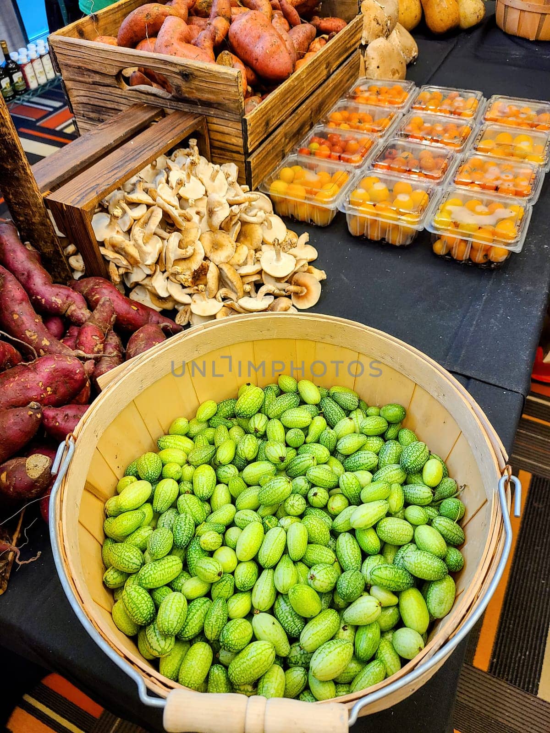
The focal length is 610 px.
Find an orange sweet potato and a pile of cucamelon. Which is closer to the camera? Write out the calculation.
Orange sweet potato: at (260, 46), depth ≈ 101.5 cm
Pile of cucamelon: at (284, 544), depth ≈ 59.1 cm
Depths: 59.1 < 101.5
Closer to the camera: pile of cucamelon
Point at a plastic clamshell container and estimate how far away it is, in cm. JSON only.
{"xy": [477, 227], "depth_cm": 91.4}
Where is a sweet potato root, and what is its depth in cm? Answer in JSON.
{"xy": [122, 305], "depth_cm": 81.5}
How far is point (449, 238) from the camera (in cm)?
94.1
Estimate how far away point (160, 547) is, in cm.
58.5
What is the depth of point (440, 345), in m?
0.842
